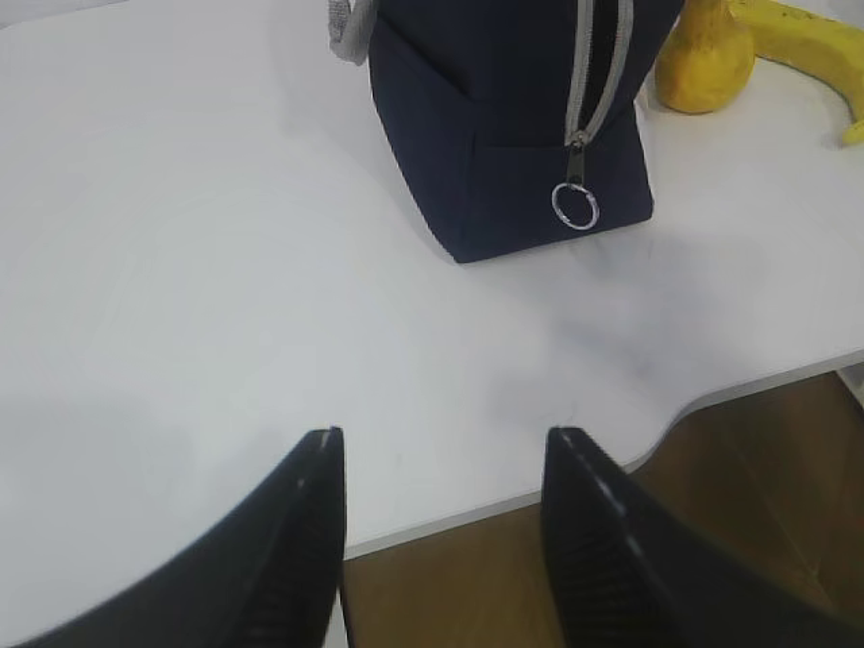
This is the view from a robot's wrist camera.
Input: Up or down: which image direction moves the gripper away from the bag at (505, 97)?
Output: down
Input: As pictured, are the gripper fingers to the right or the left of the zipper at (577, 138)?
Output: left
Input: Toward which side edge of the image should the bag at (505, 97) be moved to line up with the gripper?
Output: left
